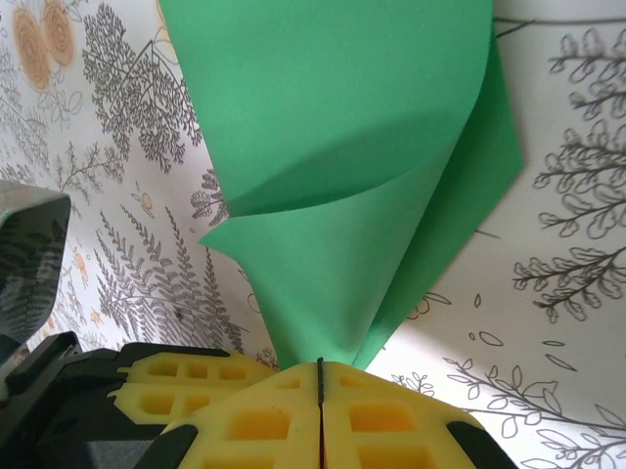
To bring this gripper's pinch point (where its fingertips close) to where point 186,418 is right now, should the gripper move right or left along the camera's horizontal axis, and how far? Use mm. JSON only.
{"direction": "left", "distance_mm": 23}

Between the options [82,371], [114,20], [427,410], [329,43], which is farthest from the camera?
[114,20]

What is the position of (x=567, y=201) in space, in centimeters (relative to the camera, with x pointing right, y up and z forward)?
(4.7, 0.6, 7.0)

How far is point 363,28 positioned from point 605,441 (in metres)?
0.101

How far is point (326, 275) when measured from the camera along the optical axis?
103 mm

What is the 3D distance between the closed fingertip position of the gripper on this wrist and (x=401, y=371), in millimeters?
28

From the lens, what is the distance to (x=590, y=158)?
66 mm

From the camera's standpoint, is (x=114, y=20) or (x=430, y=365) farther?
(x=114, y=20)

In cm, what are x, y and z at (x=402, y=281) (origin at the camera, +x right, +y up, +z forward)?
(2.2, -1.2, 9.7)

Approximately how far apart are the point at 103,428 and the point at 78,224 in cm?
17.6

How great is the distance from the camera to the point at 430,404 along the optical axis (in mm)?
69

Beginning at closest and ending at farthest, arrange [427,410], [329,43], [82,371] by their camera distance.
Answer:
1. [427,410]
2. [329,43]
3. [82,371]

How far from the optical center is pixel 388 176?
3.58 inches

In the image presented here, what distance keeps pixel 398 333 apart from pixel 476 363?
0.021m

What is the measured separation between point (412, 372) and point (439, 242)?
1.61 inches

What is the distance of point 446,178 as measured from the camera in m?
0.082

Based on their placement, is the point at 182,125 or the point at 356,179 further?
the point at 182,125

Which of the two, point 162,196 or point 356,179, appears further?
point 162,196

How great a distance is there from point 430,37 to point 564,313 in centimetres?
6.1

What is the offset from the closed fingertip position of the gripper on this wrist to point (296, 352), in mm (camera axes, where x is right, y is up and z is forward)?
(-8, -4, 35)

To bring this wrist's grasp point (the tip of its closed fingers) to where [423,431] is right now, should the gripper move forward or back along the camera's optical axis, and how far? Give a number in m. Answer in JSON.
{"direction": "back", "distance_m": 0.033}

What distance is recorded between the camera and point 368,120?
0.090 m

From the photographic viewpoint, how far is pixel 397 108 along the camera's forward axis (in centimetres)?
8.5

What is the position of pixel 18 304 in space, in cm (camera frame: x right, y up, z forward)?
(-8.3, -2.0, 10.5)

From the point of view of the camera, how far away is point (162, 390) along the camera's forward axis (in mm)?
118

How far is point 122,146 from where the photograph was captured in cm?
17.0

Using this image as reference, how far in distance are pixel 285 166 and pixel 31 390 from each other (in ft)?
0.333
